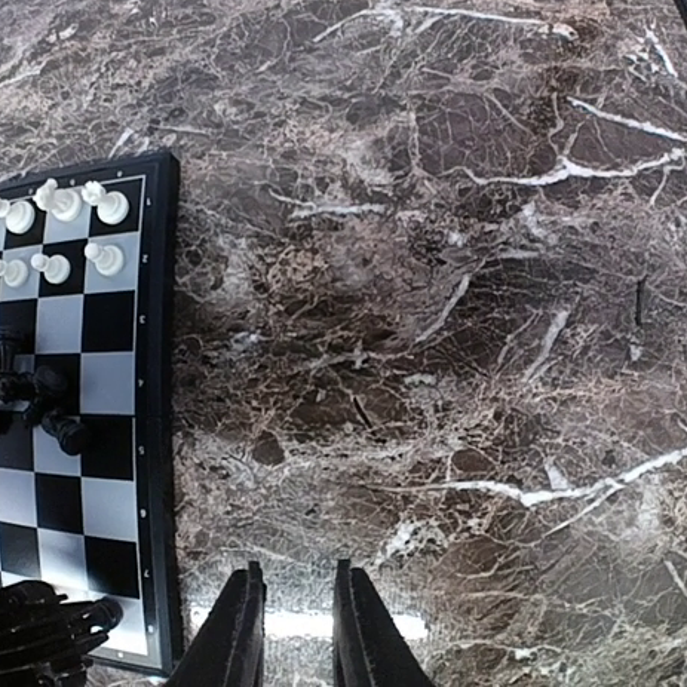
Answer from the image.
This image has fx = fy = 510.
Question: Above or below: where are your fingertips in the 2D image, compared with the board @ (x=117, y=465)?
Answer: The fingertips appear below the board @ (x=117, y=465) in the 2D image.

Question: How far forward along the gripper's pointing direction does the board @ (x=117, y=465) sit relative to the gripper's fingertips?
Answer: Still 0.124m.

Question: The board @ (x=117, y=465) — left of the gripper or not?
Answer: Yes

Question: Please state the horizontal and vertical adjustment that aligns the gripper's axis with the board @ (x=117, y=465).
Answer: Shift 0.090m left and 0.076m down.

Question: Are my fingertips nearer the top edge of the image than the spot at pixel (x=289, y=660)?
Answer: Yes.

